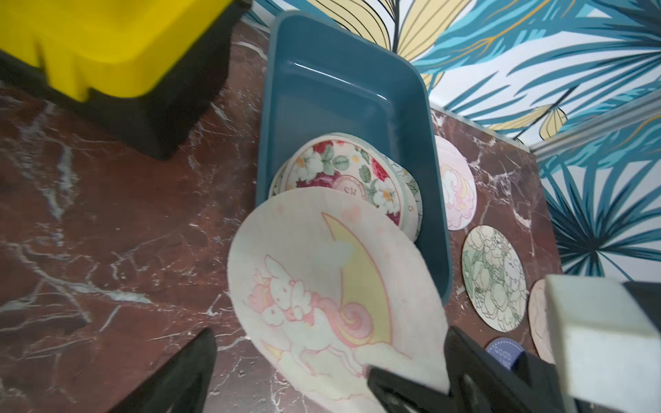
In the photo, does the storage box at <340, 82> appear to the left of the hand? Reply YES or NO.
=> NO
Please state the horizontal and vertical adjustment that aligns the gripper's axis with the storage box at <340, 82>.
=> It's 1.8 centimeters right and 8.6 centimeters up in the gripper's frame.
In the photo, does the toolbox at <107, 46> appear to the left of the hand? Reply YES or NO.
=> YES
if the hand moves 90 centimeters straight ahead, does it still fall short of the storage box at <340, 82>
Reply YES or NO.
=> NO
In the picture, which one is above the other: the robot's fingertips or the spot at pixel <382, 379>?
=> In the picture, the robot's fingertips are above the spot at pixel <382, 379>.
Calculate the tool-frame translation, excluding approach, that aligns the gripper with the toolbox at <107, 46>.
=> The in-plane displacement from the gripper axis to the toolbox at <107, 46> amounts to 11.3 centimeters left and 10.2 centimeters up.
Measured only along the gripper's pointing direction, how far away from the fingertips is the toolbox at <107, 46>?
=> Looks like 7.7 centimeters.
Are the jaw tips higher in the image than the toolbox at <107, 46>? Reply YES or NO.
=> NO.
